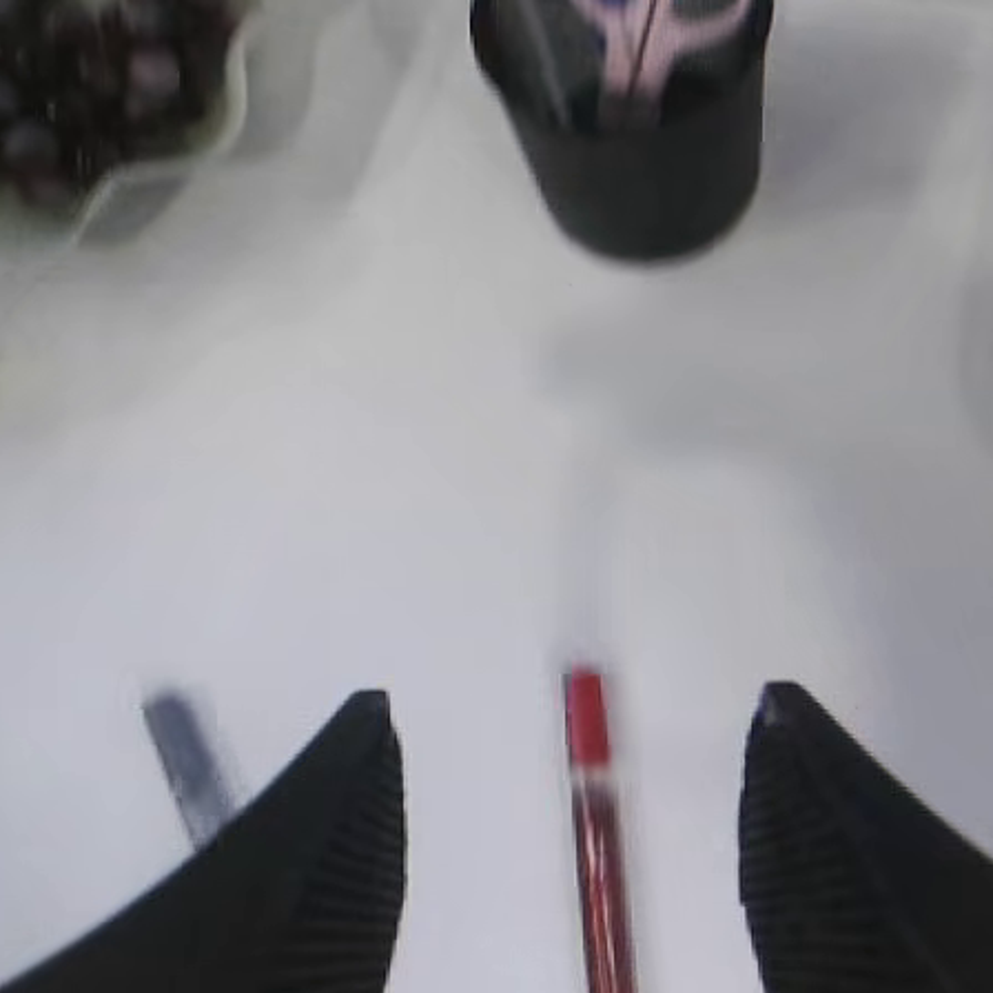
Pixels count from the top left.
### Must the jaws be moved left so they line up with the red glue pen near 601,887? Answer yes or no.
No.

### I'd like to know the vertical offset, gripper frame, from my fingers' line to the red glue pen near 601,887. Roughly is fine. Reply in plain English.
In the end effector frame, the vertical misalignment between the approach axis and the red glue pen near 601,887 is 18 cm down.

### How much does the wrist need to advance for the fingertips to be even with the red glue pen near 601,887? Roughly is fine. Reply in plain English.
To be level with the red glue pen near 601,887, the gripper must still advance 16 cm.

